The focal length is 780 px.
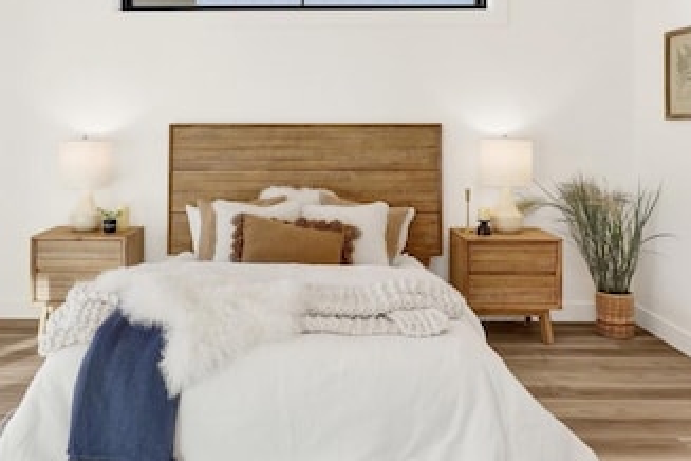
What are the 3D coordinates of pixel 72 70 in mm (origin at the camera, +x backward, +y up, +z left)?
(-4851, 1021, 1745)

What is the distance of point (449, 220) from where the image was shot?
16.5 feet

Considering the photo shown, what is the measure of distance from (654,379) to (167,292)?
257 centimetres

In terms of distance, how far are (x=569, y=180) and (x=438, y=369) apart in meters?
2.86

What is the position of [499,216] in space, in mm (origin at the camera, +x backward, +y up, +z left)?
(-4756, 87, -926)

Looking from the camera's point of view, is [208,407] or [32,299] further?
[32,299]

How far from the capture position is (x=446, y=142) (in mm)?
4981

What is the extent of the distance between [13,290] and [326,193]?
2.14 meters

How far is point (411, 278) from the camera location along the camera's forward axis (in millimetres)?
3042

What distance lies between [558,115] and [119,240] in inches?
111

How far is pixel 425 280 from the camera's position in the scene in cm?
303

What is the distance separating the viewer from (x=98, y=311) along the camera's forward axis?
8.65 feet

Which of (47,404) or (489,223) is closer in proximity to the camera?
(47,404)

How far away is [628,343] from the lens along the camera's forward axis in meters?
4.63

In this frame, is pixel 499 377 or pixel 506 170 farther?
pixel 506 170

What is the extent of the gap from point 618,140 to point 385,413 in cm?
323

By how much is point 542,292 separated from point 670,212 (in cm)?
88

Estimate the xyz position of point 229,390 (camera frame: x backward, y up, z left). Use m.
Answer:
(-2.46, -0.50, 0.37)

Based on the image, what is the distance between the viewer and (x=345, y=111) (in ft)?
16.2

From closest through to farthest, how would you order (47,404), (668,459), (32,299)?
1. (47,404)
2. (668,459)
3. (32,299)

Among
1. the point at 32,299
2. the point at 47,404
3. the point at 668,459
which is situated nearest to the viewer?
the point at 47,404

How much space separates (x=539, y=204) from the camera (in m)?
5.01

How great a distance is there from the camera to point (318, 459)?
8.18 ft
